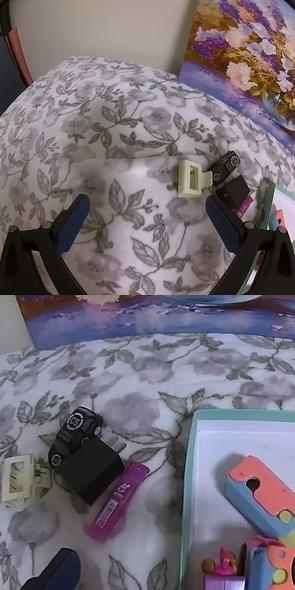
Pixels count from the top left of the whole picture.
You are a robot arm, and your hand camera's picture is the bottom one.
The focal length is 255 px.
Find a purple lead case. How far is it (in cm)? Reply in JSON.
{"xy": [118, 502], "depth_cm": 21.6}
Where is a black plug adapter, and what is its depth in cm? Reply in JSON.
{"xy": [92, 470], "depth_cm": 21.4}
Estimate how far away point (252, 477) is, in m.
0.20
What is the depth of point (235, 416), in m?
0.23
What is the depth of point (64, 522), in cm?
22.2
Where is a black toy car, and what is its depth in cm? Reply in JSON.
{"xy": [74, 435], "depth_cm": 23.2}
